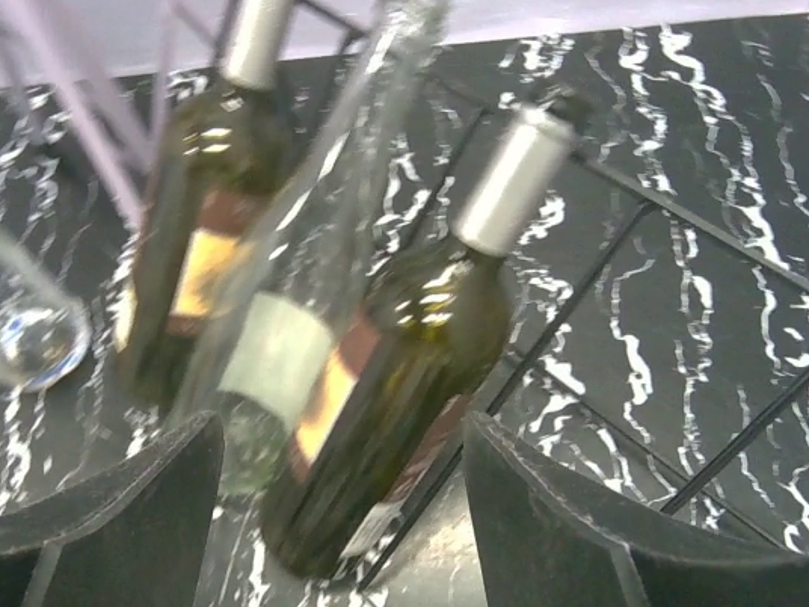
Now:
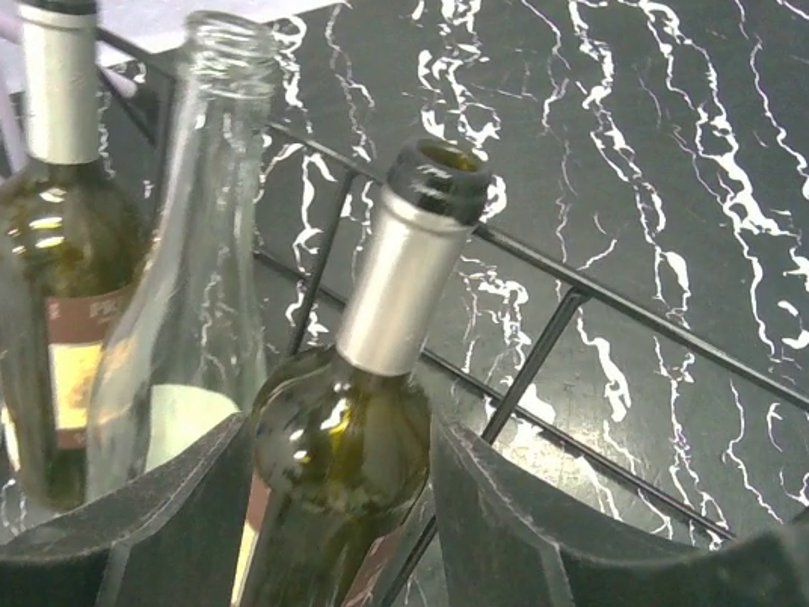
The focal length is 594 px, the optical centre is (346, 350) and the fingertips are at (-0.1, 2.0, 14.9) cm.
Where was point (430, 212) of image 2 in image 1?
[554, 118]
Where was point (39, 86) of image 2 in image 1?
[251, 21]
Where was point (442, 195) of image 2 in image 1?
[563, 109]
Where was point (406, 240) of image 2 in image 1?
[533, 140]
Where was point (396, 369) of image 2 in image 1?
[499, 248]
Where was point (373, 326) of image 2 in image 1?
[489, 211]
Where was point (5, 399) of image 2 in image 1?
[134, 279]
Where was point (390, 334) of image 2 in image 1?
[501, 219]
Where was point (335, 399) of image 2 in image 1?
[448, 265]
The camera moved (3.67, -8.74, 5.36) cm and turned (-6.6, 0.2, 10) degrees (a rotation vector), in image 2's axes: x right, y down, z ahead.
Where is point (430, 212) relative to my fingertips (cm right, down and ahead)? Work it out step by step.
Match in image 1: (554, 118)
Lens distortion: small
Corrected for the turn = (554, 118) rotated by (6.6, -0.2, -10) degrees = (512, 0)
Shift in y = 0 - 212 = -212 px
Pixels from centre = 0 - 350 = -350 px
Depth = (focal length * move down - pixels from centre * move ahead) / shift = (594 * (-8.74) - (-350) * 5.36) / (-212) = (-5191.56 - (-1876)) / (-212) = -3315.56 / (-212) = 15.6 cm
Right of the camera = (x - centre x) * depth / focal length = (430 - 346) * 15.6 / 594 = 2.2 cm
Down from the camera = (y - centre y) * depth / focal length = (212 - 350) * 15.6 / 594 = -3.6 cm
From the fingertips = (right, down, depth) - fingertips = (2.2, -3.6, 15.6) - (-0.1, 2.0, 14.9) = (2.3, -5.6, 0.7) cm
Between the fingers? no
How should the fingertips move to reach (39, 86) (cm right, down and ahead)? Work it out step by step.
Match in image 1: (251, 21)
Lens distortion: small
Corrected for the turn = (251, 21) rotated by (6.6, -0.2, -10) degrees = (176, -51)
Shift in x = 176 - 39 = 137 px
Pixels from centre = 176 - 346 = -170 px
Depth = (focal length * move right - pixels from centre * move ahead) / shift = (594 * 3.67 - (-170) * 5.36) / 137 = (2179.98 - (-911.2)) / 137 = 3091.18 / 137 = 22.6 cm
Right of the camera ~ -11.8 cm
Down from the camera ~ -10.2 cm
From the fingertips = (right, down, depth) - fingertips = (-11.8, -10.2, 22.6) - (-0.1, 2.0, 14.9) = (-11.7, -12.2, 7.7) cm
Between the fingers? no
